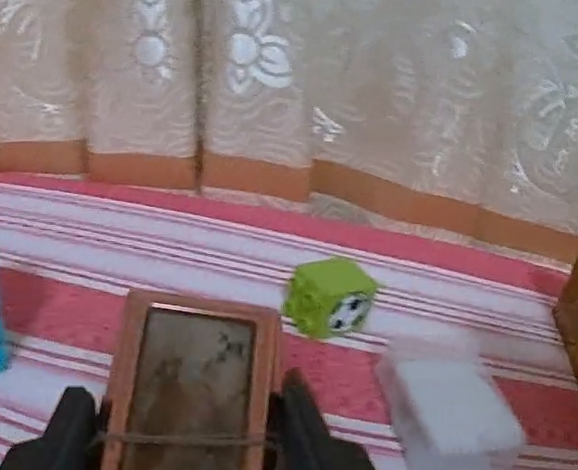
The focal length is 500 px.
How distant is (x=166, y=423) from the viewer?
0.101 metres

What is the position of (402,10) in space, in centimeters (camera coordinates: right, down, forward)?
(9.4, -17.1, 34.7)

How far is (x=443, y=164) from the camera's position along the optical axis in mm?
394

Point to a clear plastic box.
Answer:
[448,414]

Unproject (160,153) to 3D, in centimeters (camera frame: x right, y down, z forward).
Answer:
(-10.2, -6.7, 38.6)

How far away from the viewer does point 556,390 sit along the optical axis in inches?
10.50

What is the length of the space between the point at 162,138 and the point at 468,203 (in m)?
0.262

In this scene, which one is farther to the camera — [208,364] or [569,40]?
[569,40]

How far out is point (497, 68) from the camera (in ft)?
1.155

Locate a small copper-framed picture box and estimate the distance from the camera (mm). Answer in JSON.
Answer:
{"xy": [193, 418], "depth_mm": 103}

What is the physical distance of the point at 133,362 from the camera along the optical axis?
0.358ft

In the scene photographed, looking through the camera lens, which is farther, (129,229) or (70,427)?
(129,229)

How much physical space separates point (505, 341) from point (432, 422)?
0.465 ft

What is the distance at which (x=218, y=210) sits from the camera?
38.7 cm

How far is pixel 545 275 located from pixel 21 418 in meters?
0.421

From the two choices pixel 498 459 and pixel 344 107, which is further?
pixel 344 107

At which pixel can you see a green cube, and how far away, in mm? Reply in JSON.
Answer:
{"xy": [331, 301], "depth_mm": 257}

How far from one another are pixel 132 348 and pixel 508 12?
372 millimetres

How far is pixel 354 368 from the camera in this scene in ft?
0.825

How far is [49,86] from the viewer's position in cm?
36.1
